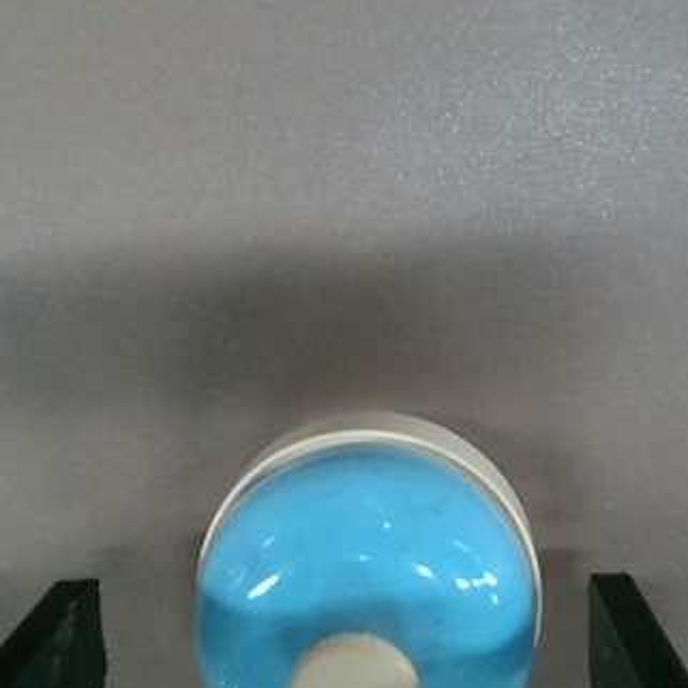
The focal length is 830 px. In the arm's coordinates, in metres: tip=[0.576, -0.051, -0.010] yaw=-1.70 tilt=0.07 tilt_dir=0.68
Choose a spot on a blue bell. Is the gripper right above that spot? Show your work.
Blue bell: at (369, 611)
Spot straight below the gripper: (344, 592)
Gap right in the picture ≈ 0.008 m
Gap up in the picture ≈ 0.014 m, after correcting for the viewing angle (in raw pixels, the point is below the landing spot)
Picture right, in the arm's axes = (cos(yaw), sin(yaw)) = (cos(-1.70), sin(-1.70)) = (-0.129, -0.992)
Picture up, in the arm's axes = (-sin(yaw), cos(yaw)) = (0.992, -0.129)
Move = gap right * picture right + gap up * picture up = 0.008 * (-0.129, -0.992) + 0.014 * (0.992, -0.129) = (0.013, -0.010) m
New position = tip + move = (0.576, -0.051) + (0.013, -0.010) = (0.589, -0.061) m
Length of the move = sqrt(0.013^2 + (-0.010)^2) = 0.016 m
Lined up (within 0.02 m)? 0.016 < 0.02, so yes
